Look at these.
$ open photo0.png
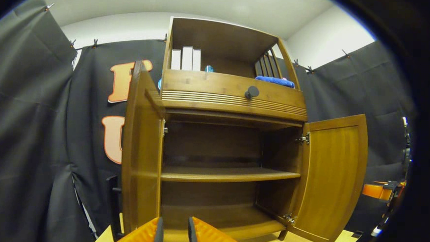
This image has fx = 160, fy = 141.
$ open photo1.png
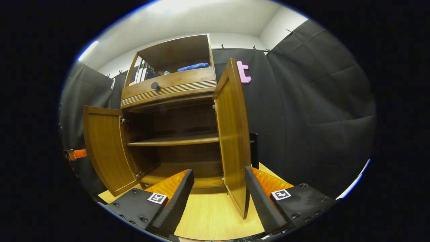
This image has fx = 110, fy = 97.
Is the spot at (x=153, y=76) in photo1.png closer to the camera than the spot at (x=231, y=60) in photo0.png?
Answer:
Yes
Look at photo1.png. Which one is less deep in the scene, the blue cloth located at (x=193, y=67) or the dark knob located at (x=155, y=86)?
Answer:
The dark knob
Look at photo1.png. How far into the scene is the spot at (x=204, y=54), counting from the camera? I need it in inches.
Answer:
29.9 inches
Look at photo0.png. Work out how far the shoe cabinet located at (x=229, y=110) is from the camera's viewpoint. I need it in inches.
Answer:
19.2 inches
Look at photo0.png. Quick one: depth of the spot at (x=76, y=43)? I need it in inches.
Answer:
29.4 inches
